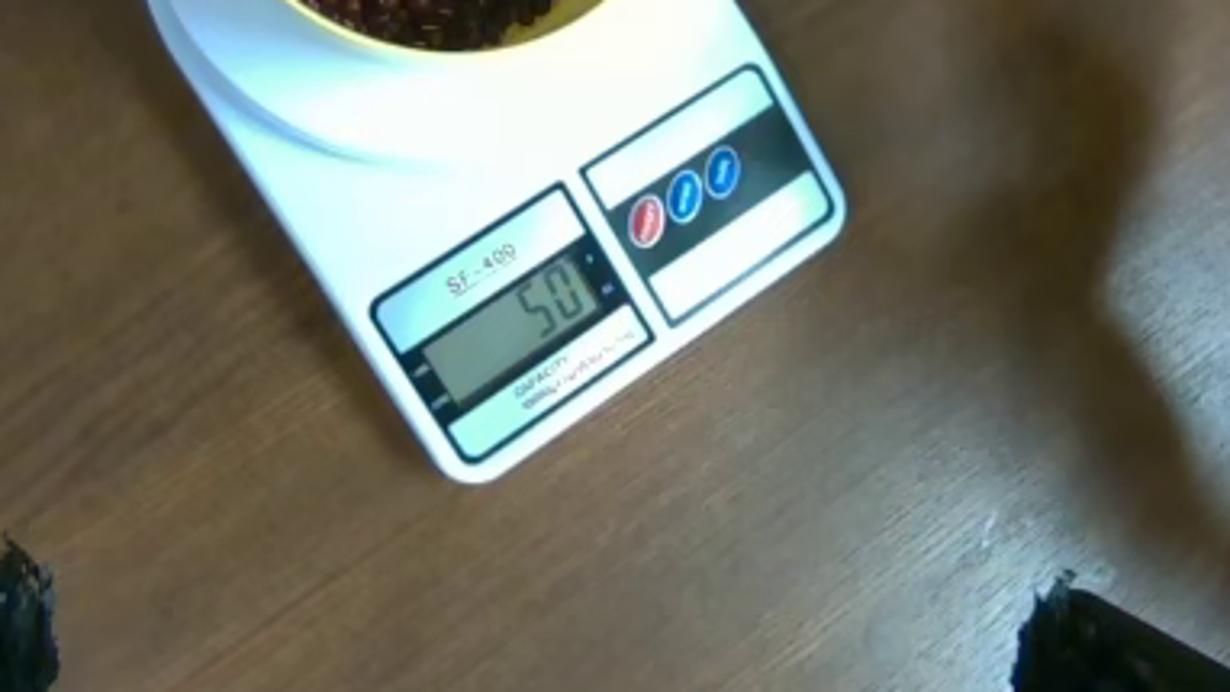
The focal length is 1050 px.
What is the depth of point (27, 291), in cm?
29.4
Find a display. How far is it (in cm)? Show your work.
Pixel: (545, 304)
Edges: (438, 378), (585, 279)
Size in the image = sqrt((585 - 438)^2 + (378 - 279)^2) = 177 px
Real size ≈ 5.2 cm
Depth = focal length * real size / size in the image = 1050 * 5.2 / 177 = 30.8 cm
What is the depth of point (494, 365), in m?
0.30
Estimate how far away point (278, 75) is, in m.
0.28
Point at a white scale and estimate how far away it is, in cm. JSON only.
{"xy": [545, 201], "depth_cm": 30.6}
